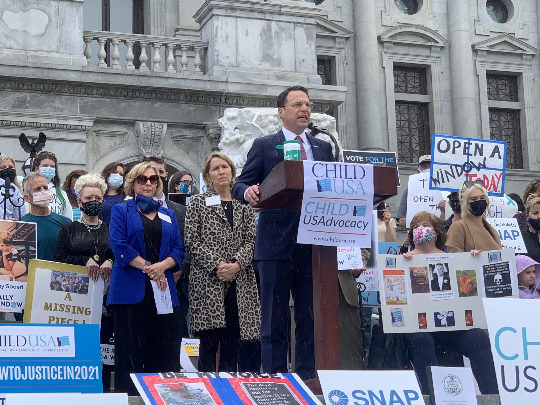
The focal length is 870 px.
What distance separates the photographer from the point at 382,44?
21.5 metres

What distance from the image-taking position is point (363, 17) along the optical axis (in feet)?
68.9

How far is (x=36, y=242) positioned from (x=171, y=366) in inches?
69.3

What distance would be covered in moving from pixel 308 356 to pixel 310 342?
0.09m

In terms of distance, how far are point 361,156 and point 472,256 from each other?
6.31 metres

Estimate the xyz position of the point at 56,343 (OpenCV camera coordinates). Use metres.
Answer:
(-1.20, 0.79, 4.88)

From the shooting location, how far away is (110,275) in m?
7.00

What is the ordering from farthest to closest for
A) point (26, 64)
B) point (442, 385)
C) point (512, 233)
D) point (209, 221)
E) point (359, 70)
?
point (359, 70), point (26, 64), point (512, 233), point (209, 221), point (442, 385)

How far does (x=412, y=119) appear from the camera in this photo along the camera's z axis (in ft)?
71.5

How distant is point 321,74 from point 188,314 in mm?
14346

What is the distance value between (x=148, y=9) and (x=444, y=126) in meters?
8.51

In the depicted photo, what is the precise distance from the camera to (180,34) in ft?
52.5

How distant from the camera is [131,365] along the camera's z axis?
243 inches

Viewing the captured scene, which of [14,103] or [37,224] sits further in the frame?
[14,103]

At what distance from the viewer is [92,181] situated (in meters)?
7.25

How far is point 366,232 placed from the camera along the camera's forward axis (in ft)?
17.0

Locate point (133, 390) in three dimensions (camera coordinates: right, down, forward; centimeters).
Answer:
(-95, 131, 604)

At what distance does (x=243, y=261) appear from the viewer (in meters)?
6.79

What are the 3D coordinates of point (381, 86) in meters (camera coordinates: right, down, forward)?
(2.75, -2.86, 21.33)

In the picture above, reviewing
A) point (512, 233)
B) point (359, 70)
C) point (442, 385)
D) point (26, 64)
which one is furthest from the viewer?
point (359, 70)

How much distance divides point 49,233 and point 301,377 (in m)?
2.93

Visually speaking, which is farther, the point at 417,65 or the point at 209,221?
the point at 417,65
